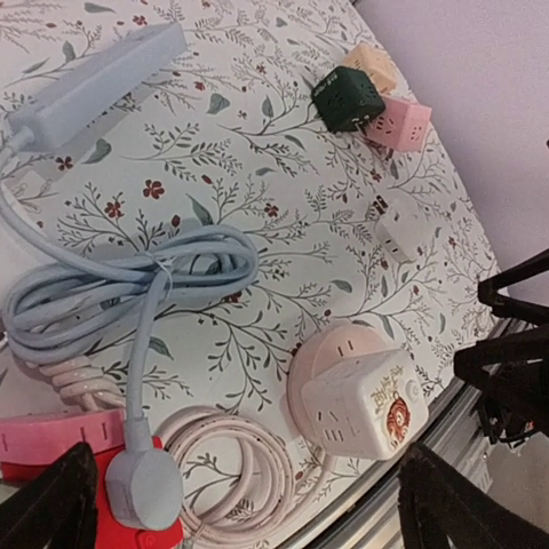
In which vertical direction within the image would the gripper move away from the dark green cube adapter?
Answer: Down.
Which direction should the gripper move sideways to give the dark green cube adapter a wide berth?
Answer: Left.
Which way should the gripper move sideways to get away from the pink cube socket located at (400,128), left or right?
Answer: Left.
Is 200 millimeters of forward travel enough to carry the fingertips beyond the point where they line up with the dark green cube adapter?
Answer: No.
